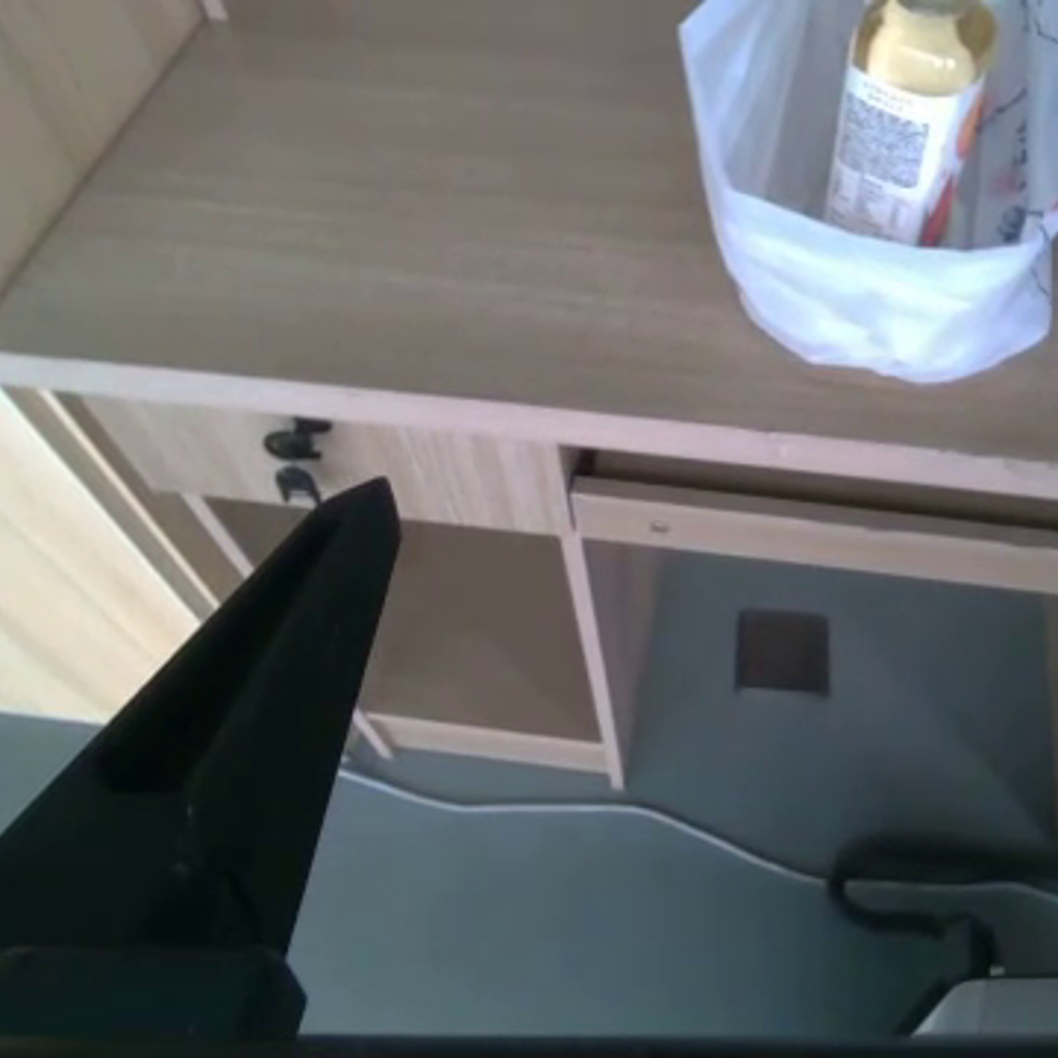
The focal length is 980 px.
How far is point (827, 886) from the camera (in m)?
1.037
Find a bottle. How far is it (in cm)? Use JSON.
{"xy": [921, 60], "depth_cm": 42.7}
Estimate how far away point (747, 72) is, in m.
0.517
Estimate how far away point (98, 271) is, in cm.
53.4
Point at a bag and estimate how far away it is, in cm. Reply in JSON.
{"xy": [915, 312], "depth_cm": 44.2}
